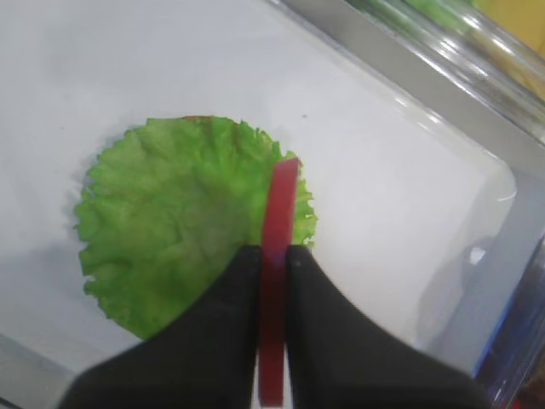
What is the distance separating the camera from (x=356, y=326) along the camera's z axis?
75 millimetres

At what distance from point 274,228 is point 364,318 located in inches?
1.80

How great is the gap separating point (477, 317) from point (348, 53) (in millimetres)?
172

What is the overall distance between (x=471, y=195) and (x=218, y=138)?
0.162m

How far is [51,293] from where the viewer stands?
20.9 cm

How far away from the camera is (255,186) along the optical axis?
0.213 m

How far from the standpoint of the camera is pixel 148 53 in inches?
8.86

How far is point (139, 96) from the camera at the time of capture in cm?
22.3

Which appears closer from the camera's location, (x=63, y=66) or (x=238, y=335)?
(x=238, y=335)

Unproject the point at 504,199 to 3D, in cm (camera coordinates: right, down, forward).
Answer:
(14.5, 0.5, 26.4)

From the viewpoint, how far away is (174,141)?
0.205 m

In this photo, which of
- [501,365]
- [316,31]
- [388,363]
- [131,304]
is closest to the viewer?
[388,363]

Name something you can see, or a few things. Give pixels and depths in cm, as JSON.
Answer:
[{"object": "lettuce leaf", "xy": [170, 230], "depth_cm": 20.4}, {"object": "tomato slice", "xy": [278, 256], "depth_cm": 11.5}]

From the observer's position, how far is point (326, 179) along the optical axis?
0.794 feet

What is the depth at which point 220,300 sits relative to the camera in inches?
3.35

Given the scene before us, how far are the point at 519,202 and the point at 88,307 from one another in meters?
0.258

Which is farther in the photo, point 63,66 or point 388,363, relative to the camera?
point 63,66

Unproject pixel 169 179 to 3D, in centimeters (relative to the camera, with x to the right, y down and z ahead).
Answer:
(-5.2, -0.6, 20.6)
